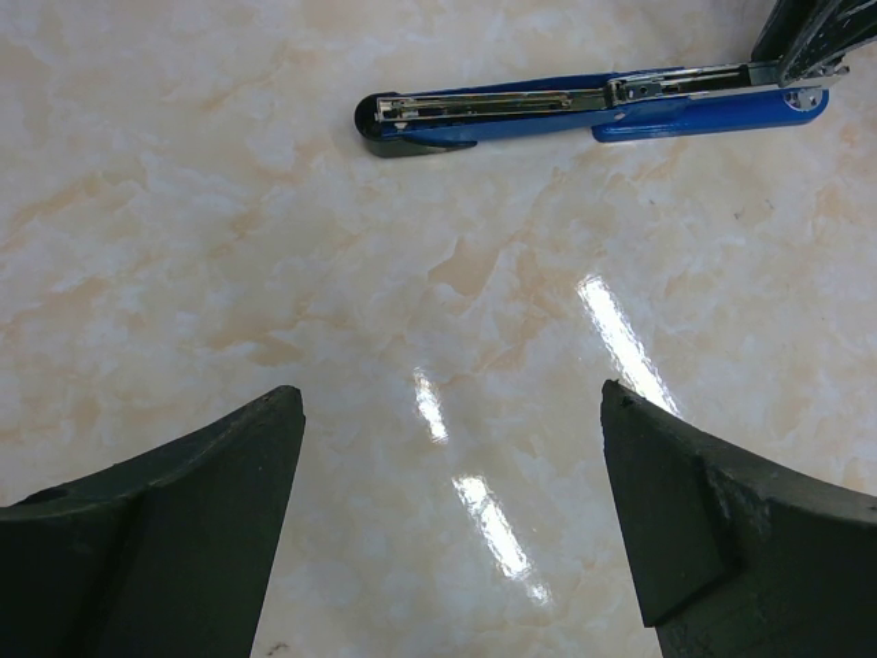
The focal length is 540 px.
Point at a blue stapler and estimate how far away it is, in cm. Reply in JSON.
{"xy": [774, 89], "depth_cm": 30.8}
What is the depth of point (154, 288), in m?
0.282
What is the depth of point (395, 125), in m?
0.279
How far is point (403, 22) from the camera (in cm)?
31.4
